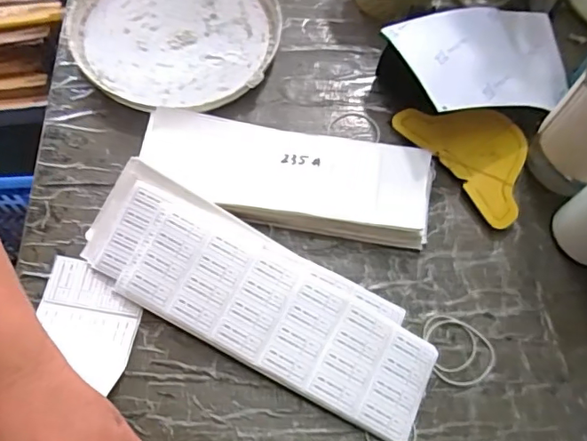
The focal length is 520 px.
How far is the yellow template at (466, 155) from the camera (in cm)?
49.8
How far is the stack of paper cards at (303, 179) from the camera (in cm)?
47.6
